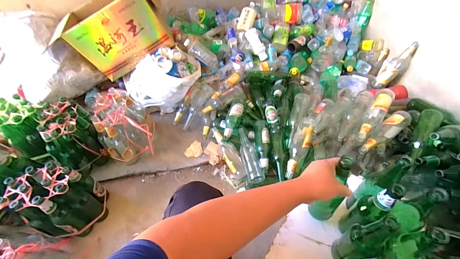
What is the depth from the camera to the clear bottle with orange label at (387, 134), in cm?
87.6
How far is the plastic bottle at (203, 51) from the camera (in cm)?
125.4
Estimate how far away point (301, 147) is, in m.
0.878
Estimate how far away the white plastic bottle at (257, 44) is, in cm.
131.6
